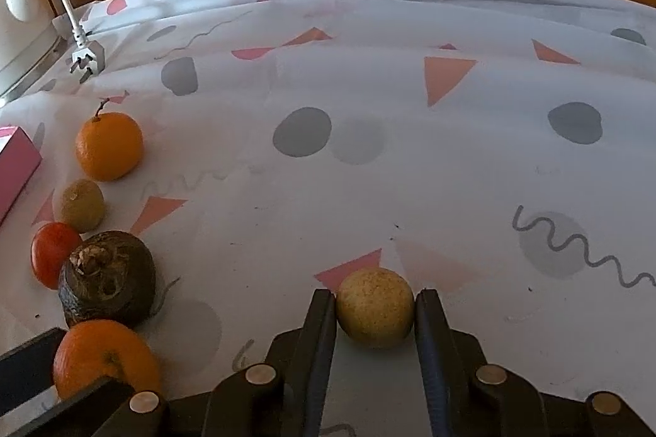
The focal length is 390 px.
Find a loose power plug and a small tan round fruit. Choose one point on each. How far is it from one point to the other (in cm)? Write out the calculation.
Loose power plug: pixel (87, 58), depth ≈ 26.1 cm
Small tan round fruit: pixel (376, 308), depth ≈ 10.7 cm
Gap in the image plane ≈ 30.0 cm
Depth gap = 26.1 - 10.7 = 15.4 cm
Distance = √(gap in the image plane² + depth gap²) = √(30.0² + 15.4²) = 33.7 cm
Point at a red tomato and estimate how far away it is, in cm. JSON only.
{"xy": [52, 253], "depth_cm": 12.4}
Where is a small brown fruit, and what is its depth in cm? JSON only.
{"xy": [81, 204], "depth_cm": 14.5}
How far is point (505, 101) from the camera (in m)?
0.177
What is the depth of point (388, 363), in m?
0.116
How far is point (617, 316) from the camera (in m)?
0.116
